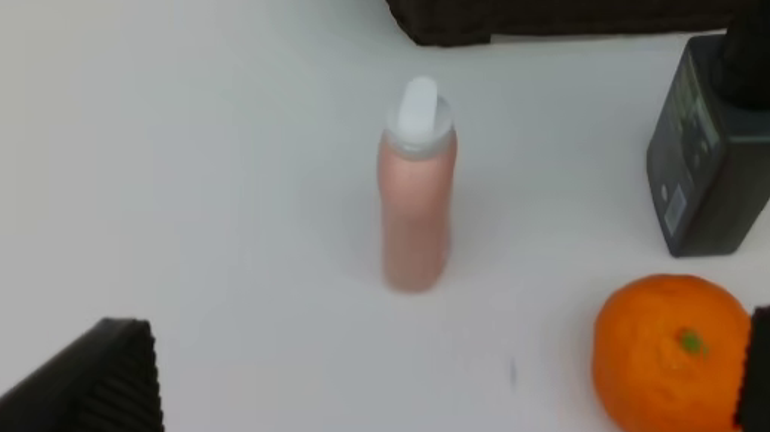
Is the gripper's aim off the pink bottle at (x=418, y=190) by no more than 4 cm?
No
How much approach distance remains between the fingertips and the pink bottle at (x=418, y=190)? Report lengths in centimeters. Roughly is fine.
It's 22 cm.
